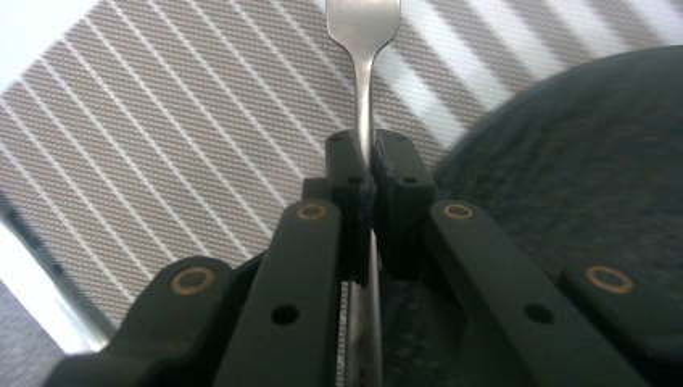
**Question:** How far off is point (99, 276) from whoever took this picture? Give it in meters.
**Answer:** I'd estimate 0.144 meters.

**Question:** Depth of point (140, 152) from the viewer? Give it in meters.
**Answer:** The depth is 0.144 meters.

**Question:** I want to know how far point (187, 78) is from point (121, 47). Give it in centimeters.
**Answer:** They're about 3.1 centimeters apart.

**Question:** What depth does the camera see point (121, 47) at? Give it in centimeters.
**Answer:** It's 14.4 centimeters away.

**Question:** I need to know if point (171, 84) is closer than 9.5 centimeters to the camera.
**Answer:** no

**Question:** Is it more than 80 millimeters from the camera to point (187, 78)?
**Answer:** yes

